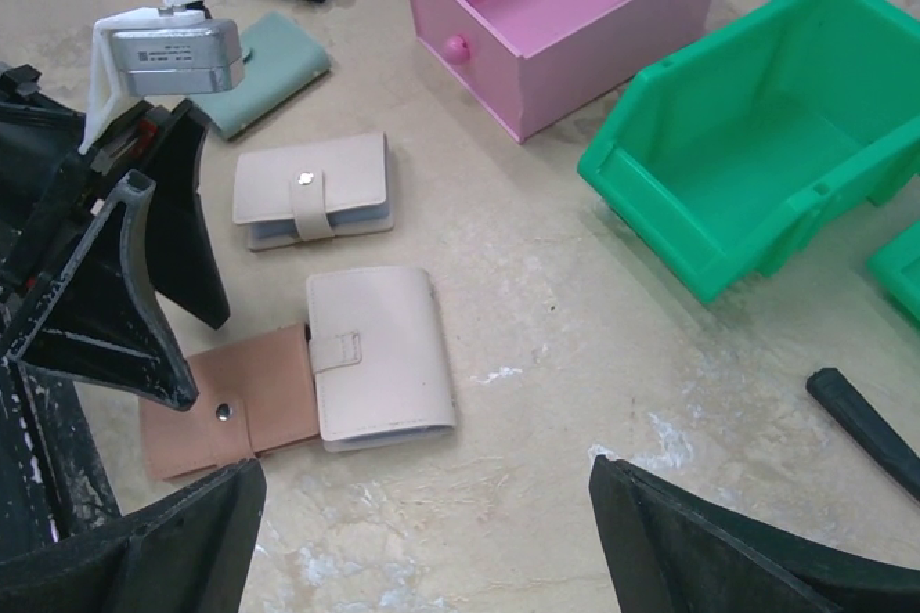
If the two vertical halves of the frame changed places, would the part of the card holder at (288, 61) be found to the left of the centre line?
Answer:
No.
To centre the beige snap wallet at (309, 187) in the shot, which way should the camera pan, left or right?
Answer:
Left.
